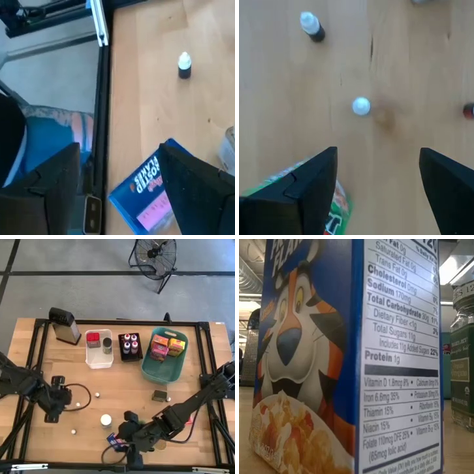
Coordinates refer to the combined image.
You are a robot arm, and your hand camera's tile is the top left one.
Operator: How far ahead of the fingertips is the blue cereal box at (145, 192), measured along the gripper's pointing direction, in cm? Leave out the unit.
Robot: 3.6
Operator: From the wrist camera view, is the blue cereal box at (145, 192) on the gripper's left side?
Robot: No
